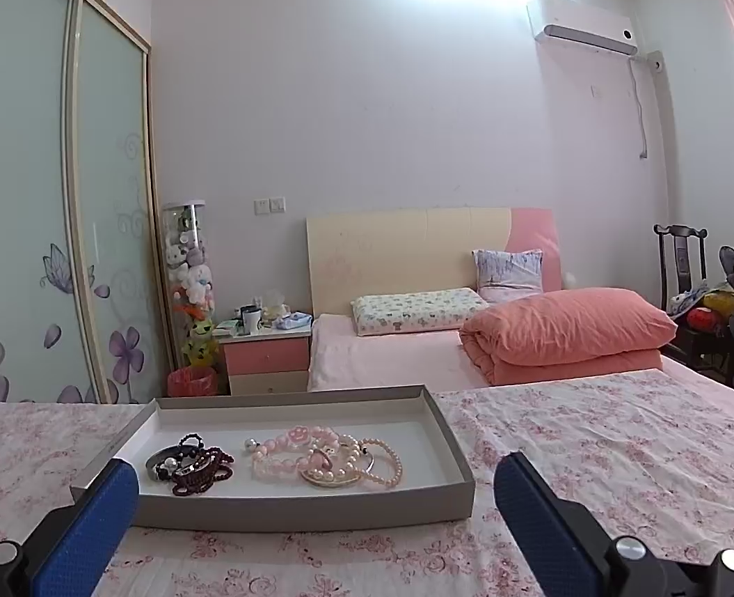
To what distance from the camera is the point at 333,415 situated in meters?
0.47

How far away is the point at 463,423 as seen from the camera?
0.45 metres

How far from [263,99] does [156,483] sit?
2.35 m

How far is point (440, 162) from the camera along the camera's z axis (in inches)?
93.61

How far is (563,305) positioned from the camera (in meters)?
1.32

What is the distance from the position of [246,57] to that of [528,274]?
2037 mm

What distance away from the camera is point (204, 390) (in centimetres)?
199.4

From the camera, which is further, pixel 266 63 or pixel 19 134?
pixel 266 63

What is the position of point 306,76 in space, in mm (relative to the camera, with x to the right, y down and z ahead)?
(-314, -1287, 2238)

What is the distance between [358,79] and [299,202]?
0.81 metres

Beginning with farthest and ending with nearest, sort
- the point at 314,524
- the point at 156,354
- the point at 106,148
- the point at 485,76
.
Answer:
the point at 485,76, the point at 156,354, the point at 106,148, the point at 314,524

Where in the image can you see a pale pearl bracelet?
(380, 465)

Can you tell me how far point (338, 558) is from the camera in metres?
0.25

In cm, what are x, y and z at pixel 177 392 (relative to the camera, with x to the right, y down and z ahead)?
(-94.8, 46.4, 196.9)

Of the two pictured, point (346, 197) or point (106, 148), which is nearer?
point (106, 148)

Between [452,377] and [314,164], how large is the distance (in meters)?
1.47

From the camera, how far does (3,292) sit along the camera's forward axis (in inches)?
39.07

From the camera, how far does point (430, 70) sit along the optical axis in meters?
2.29
